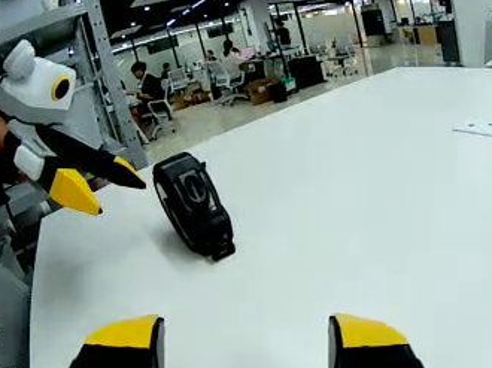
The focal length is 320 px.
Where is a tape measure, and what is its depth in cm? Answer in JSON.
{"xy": [193, 204], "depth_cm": 27.3}
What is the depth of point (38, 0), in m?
0.853
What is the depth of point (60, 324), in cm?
22.6
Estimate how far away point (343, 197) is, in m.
0.317
